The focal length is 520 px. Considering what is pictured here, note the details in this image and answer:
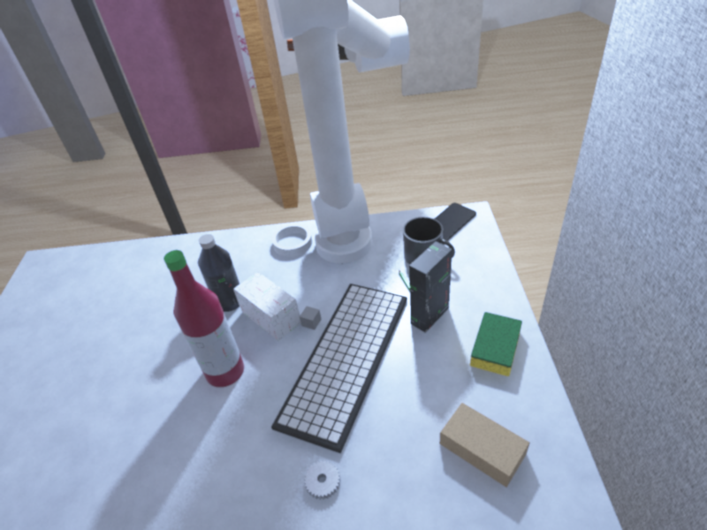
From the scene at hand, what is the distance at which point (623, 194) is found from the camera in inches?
41.36

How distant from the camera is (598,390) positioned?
4.155 ft

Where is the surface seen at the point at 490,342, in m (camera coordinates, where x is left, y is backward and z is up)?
(-0.251, -0.948, -0.141)

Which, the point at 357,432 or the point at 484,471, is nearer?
the point at 484,471

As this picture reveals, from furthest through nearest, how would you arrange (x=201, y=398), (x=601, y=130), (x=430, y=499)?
1. (x=601, y=130)
2. (x=201, y=398)
3. (x=430, y=499)

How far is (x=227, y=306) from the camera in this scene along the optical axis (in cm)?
109.6

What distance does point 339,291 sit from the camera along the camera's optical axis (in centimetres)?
112.3

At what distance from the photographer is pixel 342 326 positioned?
102.9 cm

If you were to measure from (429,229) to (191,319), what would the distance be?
57.6 cm

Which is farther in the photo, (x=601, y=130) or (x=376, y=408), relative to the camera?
(x=601, y=130)

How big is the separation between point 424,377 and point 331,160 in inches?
17.97

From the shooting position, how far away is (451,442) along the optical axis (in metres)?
0.82

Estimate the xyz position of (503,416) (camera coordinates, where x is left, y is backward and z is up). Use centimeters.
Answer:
(-25.4, -87.7, -25.7)

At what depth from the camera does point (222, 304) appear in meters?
1.09

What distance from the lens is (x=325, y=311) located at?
108.4cm

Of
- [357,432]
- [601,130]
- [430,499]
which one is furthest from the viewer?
[601,130]

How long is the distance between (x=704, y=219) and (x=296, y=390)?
727mm

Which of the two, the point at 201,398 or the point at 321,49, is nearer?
the point at 321,49

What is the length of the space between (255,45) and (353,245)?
1.19m

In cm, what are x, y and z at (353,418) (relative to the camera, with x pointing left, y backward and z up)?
(0.1, -88.5, -26.2)

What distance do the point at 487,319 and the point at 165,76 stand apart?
231.8cm

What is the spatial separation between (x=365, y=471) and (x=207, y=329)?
1.133 feet

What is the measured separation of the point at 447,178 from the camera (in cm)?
257.5
